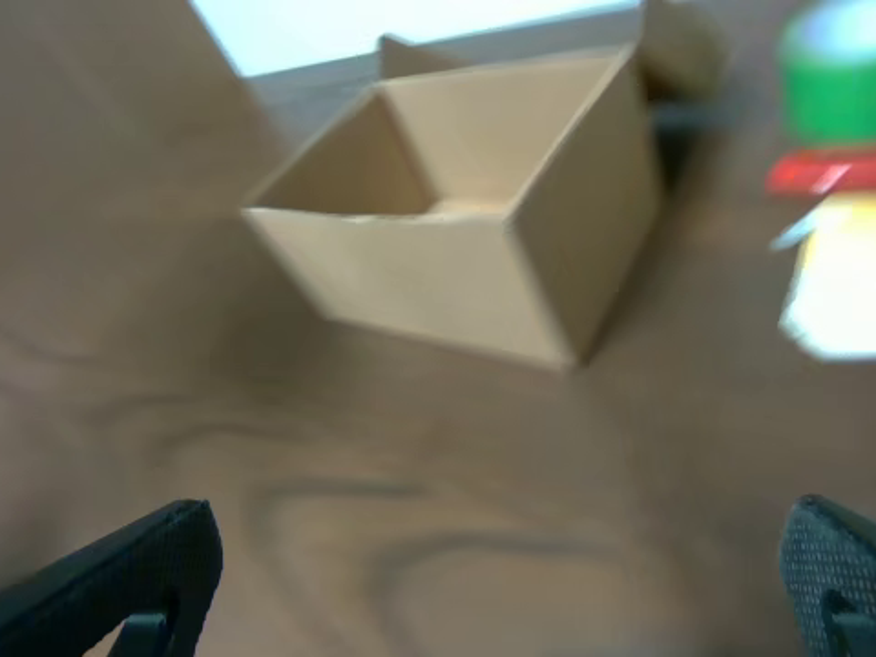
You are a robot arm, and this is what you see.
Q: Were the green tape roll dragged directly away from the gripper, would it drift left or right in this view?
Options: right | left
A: right
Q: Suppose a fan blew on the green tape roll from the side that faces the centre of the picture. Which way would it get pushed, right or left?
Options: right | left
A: right
